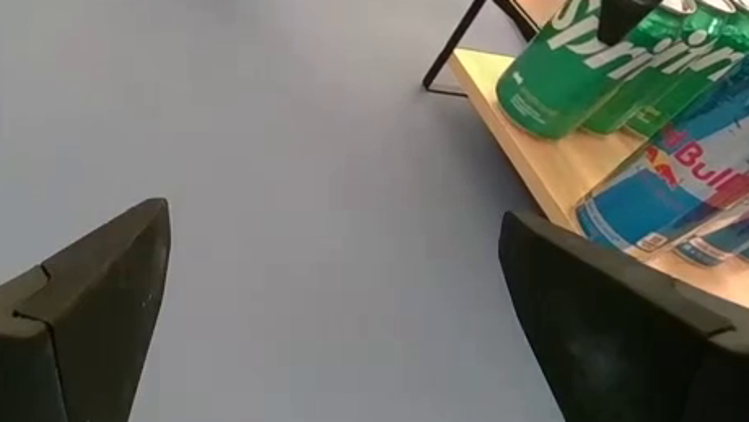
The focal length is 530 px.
- the green Sprite can at x=570, y=70 left-right offset from the jaws: Right 6.6 inches.
- TCP aim correction toward the green canned beverage at x=660, y=26: Right 8.3 inches; up 0.3 inches.
- fingertips to the green canned beverage at x=660, y=26 along approach axis: 9.0 inches.
